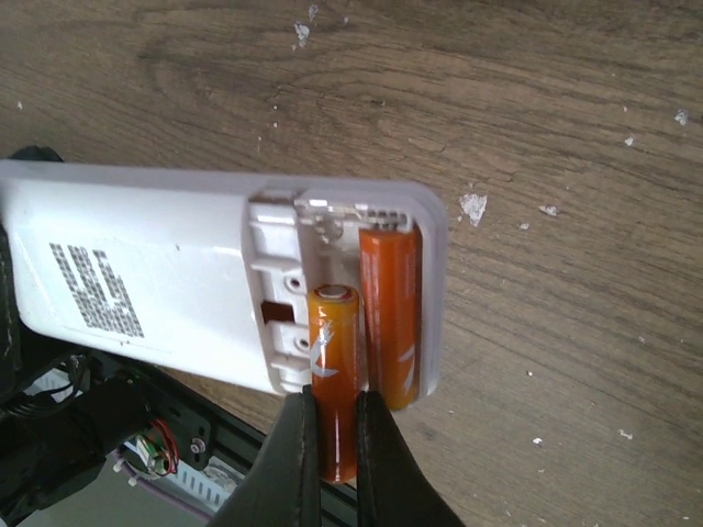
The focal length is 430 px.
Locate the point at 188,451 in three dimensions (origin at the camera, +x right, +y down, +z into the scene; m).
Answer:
(-0.162, 0.190, 0.428)

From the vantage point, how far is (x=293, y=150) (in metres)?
0.308

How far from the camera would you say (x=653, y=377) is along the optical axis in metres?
0.250

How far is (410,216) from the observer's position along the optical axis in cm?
7.6

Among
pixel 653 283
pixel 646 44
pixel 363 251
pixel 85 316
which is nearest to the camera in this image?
pixel 363 251

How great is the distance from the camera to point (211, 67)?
31.9cm

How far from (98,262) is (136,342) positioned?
0.024m

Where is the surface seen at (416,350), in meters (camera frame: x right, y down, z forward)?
(0.014, 0.018, 0.091)

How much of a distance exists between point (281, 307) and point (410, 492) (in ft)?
0.159

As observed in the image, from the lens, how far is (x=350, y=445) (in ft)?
0.292

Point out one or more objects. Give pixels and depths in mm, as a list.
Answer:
- remote control (143, 280): 98 mm

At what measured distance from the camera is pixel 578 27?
224mm

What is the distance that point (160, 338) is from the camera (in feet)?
0.352

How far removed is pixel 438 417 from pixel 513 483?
0.225ft

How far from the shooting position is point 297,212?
8.1 cm

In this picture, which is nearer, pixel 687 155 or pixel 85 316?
pixel 85 316

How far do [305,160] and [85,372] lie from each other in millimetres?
352

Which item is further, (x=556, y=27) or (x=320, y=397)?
(x=556, y=27)
